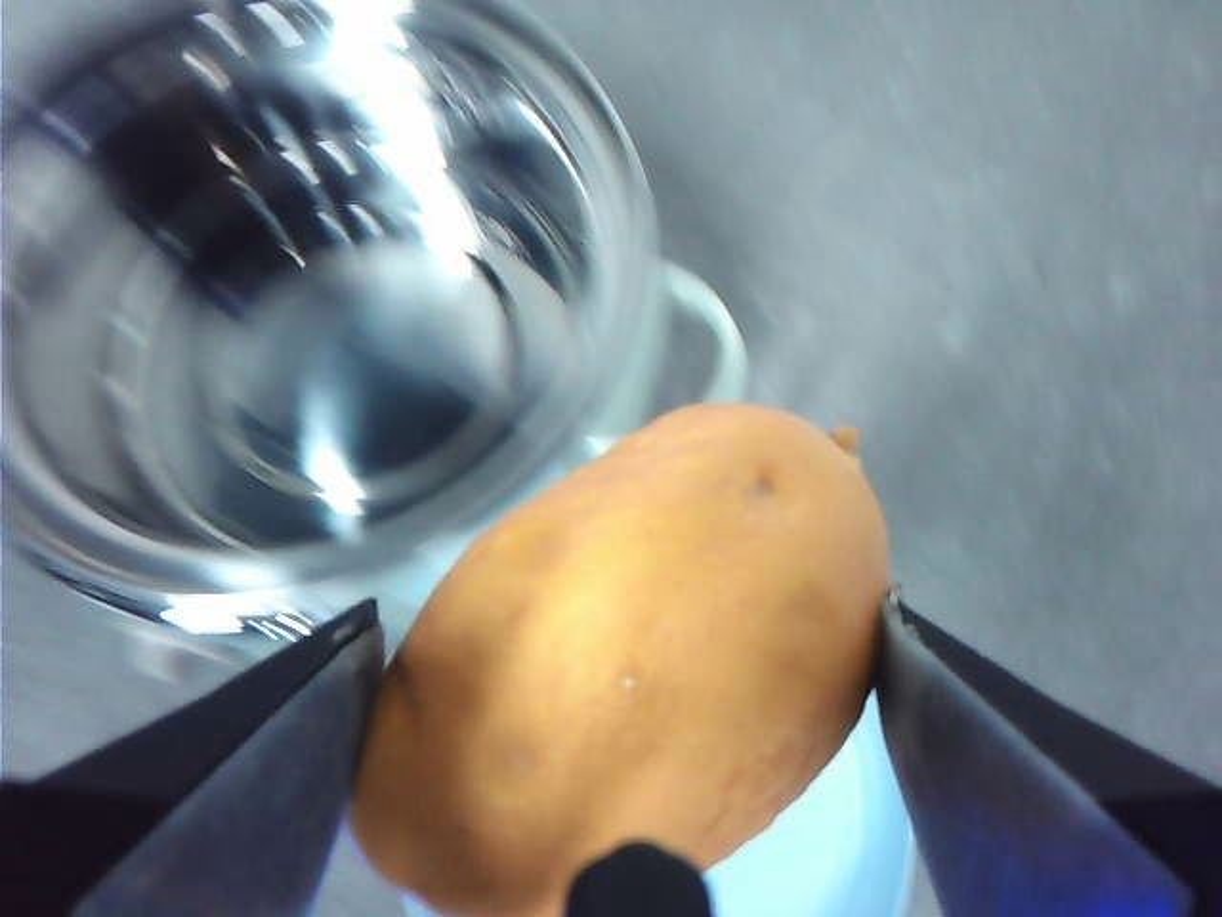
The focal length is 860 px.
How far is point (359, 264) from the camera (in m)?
0.389
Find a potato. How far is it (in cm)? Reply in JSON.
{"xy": [638, 663], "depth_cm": 10.1}
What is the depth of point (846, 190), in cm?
44.3
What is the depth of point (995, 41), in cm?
46.9
